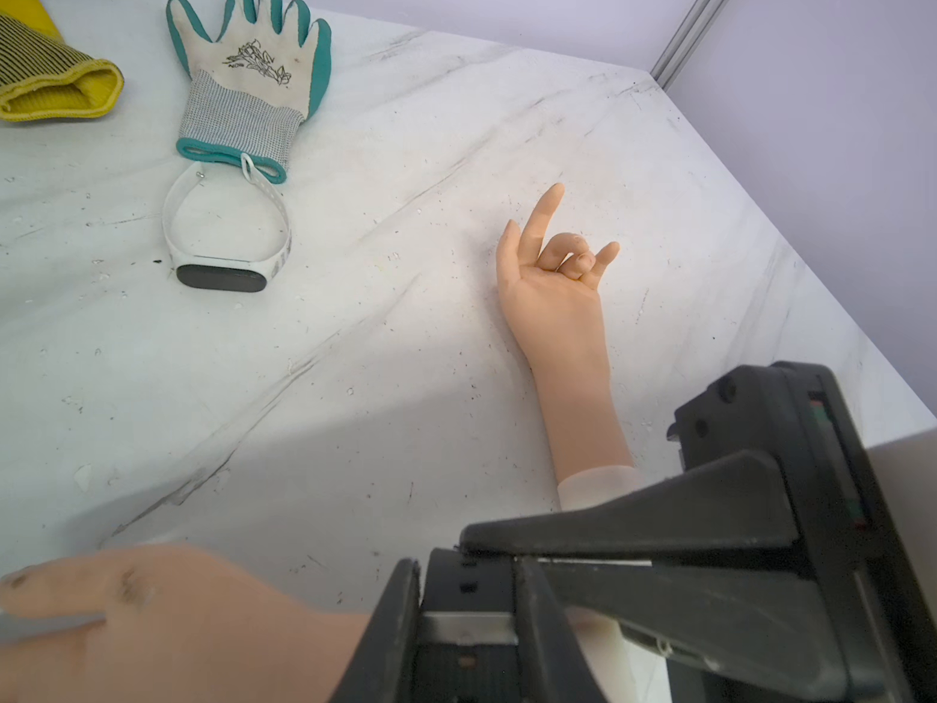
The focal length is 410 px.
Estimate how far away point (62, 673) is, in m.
0.123
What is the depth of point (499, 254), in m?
0.305
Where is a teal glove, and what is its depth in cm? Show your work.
Position in the image: (261, 74)
Opposite edges: (190, 90), (325, 90)
Span in the image = 325 - 190 = 135 px
Physical span ~ 10.6 cm
Distance = focal length * physical span / span in the image = 410 * 10.6 / 135 = 32.2 cm
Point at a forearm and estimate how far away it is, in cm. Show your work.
Position in the image: (582, 425)
Opposite edges: (571, 376), (593, 467)
Span in the image = sqrt((593 - 571)**2 + (467 - 376)**2) = 94 px
Physical span ~ 5.5 cm
Distance = focal length * physical span / span in the image = 410 * 5.5 / 94 = 24.0 cm
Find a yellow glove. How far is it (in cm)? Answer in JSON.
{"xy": [32, 76], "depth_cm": 23.8}
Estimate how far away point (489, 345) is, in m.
0.300
